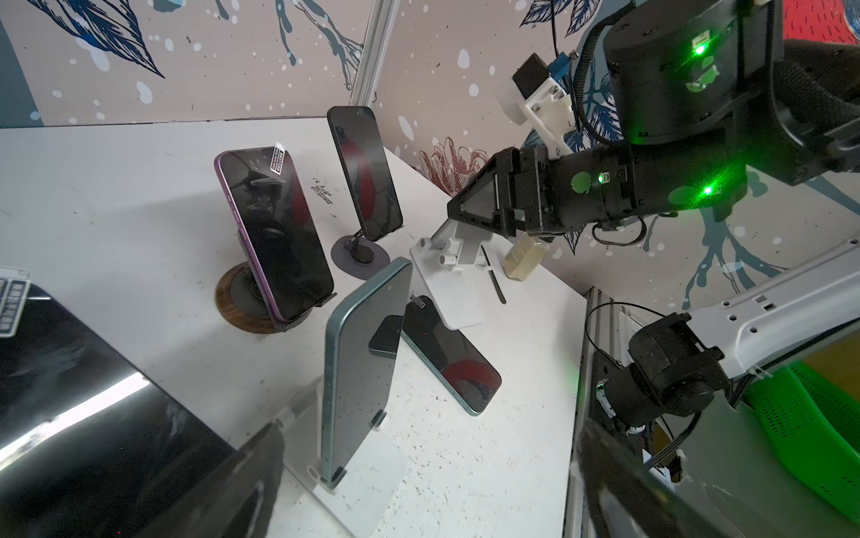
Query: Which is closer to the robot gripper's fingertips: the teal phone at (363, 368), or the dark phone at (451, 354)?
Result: teal phone
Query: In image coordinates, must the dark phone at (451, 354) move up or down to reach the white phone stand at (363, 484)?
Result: down
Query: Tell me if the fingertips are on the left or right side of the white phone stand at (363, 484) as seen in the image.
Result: right
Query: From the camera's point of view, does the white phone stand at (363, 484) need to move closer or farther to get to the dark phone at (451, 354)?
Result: farther
